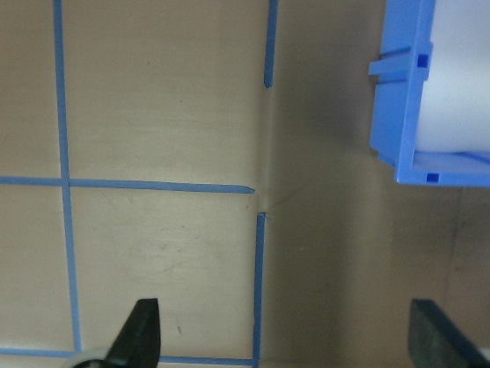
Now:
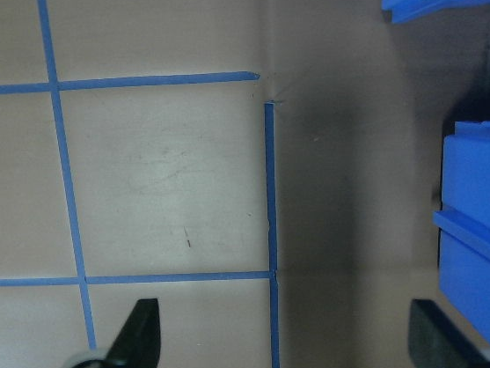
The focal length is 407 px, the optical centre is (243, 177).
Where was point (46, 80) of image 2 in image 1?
[58, 176]
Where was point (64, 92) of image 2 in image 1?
[74, 188]
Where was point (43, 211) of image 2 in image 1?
[46, 291]
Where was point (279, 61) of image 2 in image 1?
[273, 179]
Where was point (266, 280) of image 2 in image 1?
[249, 367]
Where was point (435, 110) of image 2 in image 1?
[412, 233]
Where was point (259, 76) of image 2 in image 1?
[254, 190]
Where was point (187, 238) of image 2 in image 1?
[178, 325]
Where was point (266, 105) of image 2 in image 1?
[258, 215]
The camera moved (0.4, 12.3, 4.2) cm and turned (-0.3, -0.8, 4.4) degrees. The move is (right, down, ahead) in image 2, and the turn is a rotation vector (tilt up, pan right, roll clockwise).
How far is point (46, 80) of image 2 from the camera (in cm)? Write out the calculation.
Match in image 1: (58, 176)
Lens distortion: small
Without the rotation = (58, 176) rotated by (0.3, 0.8, -4.4) degrees = (65, 188)
Disparity in y = 188 − 80 = 108 px
Pixels from centre = 188 − 177 = 11 px
Depth = (focal length × move down − pixels from centre × move ahead) ÷ disparity = (407 × 12.3 − 11 × 4.2) ÷ 108 = (5006.1 − 46.2) ÷ 108 = 4959.9 ÷ 108 = 45.9 cm
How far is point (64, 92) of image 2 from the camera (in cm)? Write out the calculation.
Match in image 1: (74, 188)
Lens distortion: small
Without the rotation = (74, 188) rotated by (0.3, 0.8, -4.4) degrees = (82, 198)
Disparity in y = 198 − 92 = 106 px
Pixels from centre = 198 − 177 = 21 px
Depth = (focal length × move down − pixels from centre × move ahead) ÷ disparity = (407 × 12.3 − 21 × 4.2) ÷ 106 = (5006.1 − 88.2) ÷ 106 = 4917.9 ÷ 106 = 46.4 cm
